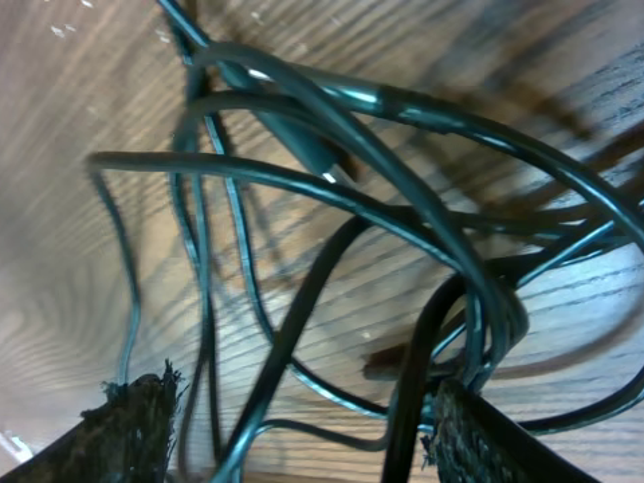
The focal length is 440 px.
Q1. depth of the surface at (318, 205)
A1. 5.6 inches

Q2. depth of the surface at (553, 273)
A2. 4.8 inches

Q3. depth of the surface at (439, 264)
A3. 5.4 inches

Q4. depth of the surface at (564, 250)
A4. 4.3 inches

